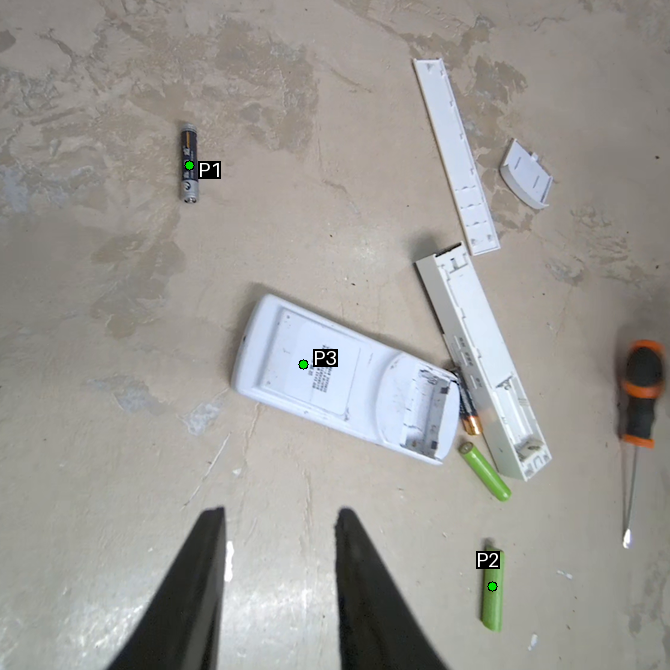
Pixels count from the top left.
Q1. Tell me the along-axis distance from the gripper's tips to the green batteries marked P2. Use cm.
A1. About 9.1 centimeters.

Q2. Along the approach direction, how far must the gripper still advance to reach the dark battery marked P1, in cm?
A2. About 17.8 centimeters.

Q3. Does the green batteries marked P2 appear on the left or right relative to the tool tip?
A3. Right.

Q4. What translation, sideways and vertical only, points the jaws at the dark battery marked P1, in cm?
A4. 4.7 centimeters to the left, 4.9 centimeters up.

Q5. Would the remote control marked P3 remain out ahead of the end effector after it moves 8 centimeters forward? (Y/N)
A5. Y.

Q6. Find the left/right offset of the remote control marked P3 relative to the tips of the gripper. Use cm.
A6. 1.7 centimeters to the right.

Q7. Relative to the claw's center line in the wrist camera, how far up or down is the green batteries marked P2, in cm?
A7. 18.1 centimeters down.

